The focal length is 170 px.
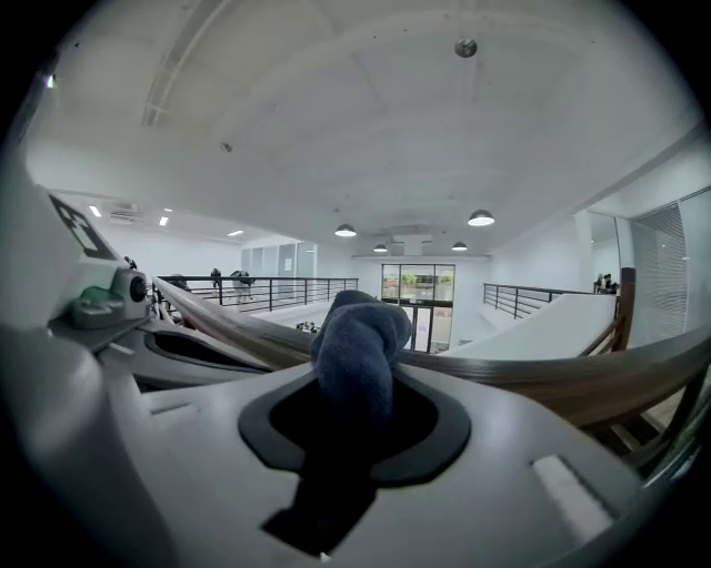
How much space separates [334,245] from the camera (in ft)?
21.636

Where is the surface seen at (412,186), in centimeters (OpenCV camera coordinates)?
(129.6, -230.0, 363.9)

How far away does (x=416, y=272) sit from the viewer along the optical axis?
299.67 inches

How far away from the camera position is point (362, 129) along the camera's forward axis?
7.200 ft

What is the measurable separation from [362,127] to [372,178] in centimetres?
133.9

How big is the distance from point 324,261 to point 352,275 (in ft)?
7.809

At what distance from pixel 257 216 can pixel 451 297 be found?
772.5cm

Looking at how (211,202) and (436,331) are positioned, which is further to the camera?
(436,331)

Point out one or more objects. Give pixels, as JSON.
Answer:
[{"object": "bunched dark-blue soft cloth", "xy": [356, 334]}]

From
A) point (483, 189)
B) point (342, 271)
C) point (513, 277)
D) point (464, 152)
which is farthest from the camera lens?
point (342, 271)

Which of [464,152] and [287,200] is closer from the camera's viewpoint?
[464,152]

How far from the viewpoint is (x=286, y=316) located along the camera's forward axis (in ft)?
13.226

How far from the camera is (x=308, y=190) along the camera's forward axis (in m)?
3.526

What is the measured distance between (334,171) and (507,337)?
396.0cm

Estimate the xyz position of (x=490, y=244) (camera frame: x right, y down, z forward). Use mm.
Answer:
(4814, -1376, 5167)

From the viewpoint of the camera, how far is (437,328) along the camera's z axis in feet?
23.779

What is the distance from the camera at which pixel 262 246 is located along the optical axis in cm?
685.9

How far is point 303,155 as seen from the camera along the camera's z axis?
2644 mm
